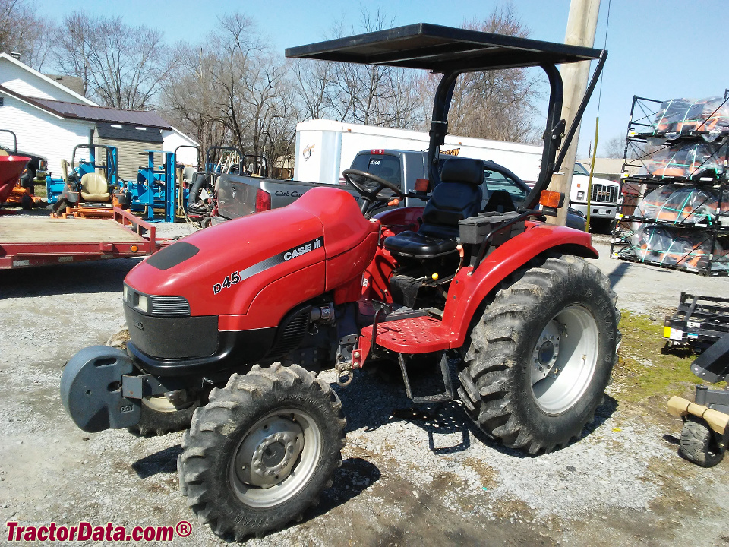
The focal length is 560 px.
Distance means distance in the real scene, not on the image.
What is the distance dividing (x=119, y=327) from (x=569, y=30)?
16.9 ft

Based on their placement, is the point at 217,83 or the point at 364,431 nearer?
the point at 364,431

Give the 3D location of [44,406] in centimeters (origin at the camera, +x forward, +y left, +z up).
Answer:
(381, 217, -90)

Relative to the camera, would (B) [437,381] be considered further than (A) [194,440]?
Yes

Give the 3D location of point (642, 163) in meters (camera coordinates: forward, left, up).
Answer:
(12.02, -5.94, 2.34)

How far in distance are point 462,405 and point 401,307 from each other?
0.75m

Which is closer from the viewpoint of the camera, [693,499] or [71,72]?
[693,499]

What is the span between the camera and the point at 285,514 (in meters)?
2.59

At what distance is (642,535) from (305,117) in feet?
95.7

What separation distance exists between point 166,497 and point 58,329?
134 inches

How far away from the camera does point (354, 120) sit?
28.7m

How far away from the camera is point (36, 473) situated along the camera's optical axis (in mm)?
3008

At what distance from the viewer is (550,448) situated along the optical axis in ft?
11.1

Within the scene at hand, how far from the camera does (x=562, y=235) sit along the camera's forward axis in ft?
12.0

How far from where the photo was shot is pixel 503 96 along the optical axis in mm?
27344

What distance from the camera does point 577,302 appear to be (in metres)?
3.46

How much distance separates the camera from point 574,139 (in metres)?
4.96

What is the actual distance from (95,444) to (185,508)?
37.9 inches

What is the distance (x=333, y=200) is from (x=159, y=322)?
110cm

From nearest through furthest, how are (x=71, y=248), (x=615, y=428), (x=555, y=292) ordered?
1. (x=555, y=292)
2. (x=615, y=428)
3. (x=71, y=248)

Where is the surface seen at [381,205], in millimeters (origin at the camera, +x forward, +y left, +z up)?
(4656, -141, 562)

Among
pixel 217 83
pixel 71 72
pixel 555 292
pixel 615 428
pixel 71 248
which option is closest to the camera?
pixel 555 292

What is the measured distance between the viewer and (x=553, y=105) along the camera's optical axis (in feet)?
11.3
